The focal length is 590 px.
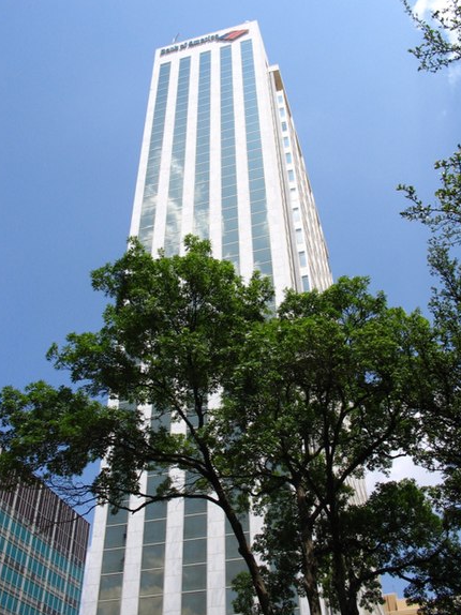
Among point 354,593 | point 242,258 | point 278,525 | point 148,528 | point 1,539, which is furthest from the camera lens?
point 1,539

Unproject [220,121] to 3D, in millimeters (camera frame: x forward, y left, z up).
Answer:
(55286, 953, 17393)

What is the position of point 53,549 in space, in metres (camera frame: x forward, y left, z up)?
(71.24, 21.52, -29.32)

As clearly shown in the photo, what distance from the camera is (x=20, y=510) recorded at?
2534 inches

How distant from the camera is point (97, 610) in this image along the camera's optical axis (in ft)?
98.4

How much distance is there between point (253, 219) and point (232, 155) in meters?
9.06

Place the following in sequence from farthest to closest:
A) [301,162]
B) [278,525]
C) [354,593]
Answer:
[301,162] → [278,525] → [354,593]

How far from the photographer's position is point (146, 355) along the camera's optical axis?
16.4 meters

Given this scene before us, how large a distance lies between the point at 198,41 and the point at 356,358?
61.6m

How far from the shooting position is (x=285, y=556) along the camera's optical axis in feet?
56.7

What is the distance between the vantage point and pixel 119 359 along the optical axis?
16503 millimetres

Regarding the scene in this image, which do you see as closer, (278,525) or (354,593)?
(354,593)

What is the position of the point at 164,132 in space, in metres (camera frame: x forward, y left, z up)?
(56.81, 6.34, 16.85)

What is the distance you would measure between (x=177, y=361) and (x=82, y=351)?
8.59ft

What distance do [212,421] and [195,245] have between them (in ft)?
17.4

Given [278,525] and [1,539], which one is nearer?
[278,525]

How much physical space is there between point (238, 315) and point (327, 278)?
2107 inches

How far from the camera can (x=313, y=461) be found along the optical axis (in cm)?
1866

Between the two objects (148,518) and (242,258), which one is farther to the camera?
(242,258)

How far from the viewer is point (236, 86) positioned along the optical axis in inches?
2294

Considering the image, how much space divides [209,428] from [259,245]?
2887 cm

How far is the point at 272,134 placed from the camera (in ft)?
173

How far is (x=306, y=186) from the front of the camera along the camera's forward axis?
72.1 meters
